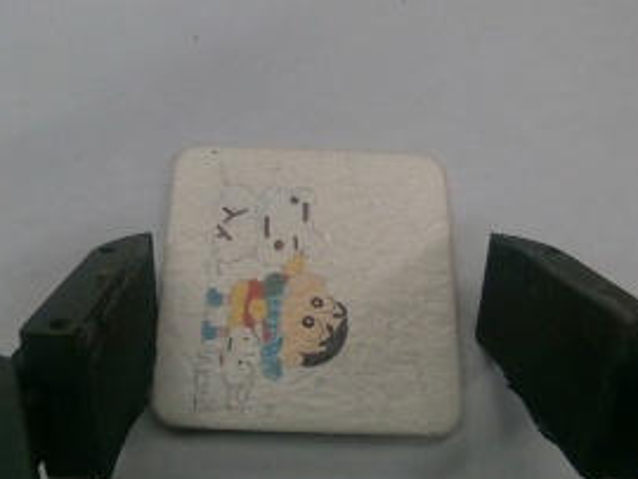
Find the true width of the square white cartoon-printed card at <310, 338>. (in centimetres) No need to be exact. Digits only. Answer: 5
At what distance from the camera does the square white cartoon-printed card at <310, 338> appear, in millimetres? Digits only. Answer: 87
